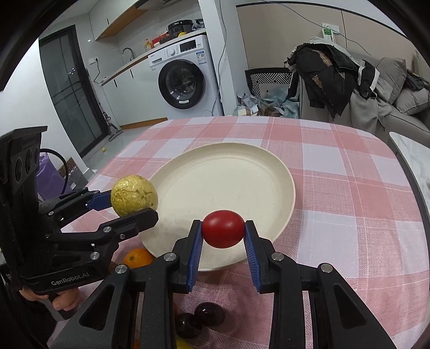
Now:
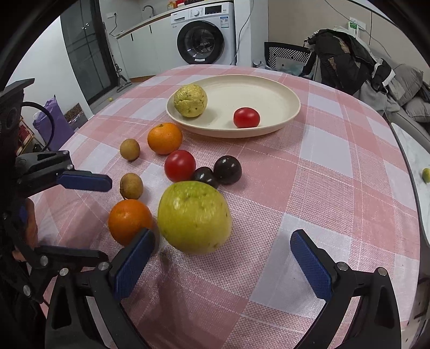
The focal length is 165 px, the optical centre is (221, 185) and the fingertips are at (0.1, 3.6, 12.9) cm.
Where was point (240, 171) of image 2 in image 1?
[222, 318]
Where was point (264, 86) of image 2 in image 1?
[249, 155]
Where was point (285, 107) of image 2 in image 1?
[276, 194]
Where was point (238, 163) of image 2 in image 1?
[219, 309]
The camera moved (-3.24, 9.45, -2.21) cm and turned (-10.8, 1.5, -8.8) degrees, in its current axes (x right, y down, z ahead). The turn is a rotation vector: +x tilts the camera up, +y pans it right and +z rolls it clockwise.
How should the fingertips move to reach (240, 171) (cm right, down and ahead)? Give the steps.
Same point in image 1: (222, 318)
Lens distortion: too large to triangulate
Depth by eye ≈ 13.3 cm
Right of the camera = (x − centre x) × depth ÷ focal length = (240 − 221) × 13.3 ÷ 165 = 1.5 cm
Down from the camera = (y − centre y) × depth ÷ focal length = (171 − 185) × 13.3 ÷ 165 = -1.1 cm
Offset = (right, down, depth) − fingertips = (1.5, -1.1, 13.3) − (0.1, 3.6, 12.9) = (1.4, -4.7, 0.4) cm
Is that point where the fingertips would close? no
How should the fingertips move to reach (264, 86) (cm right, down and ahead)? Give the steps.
Same point in image 1: (249, 155)
Lens distortion: too large to triangulate
Depth by eye ≈ 24.0 cm
Right of the camera ≈ 7.4 cm
Down from the camera ≈ -17.2 cm
Offset = (right, down, depth) − fingertips = (7.4, -17.2, 24.0) − (0.1, 3.6, 12.9) = (7.3, -20.8, 11.1) cm
Is that point where the fingertips would close? no
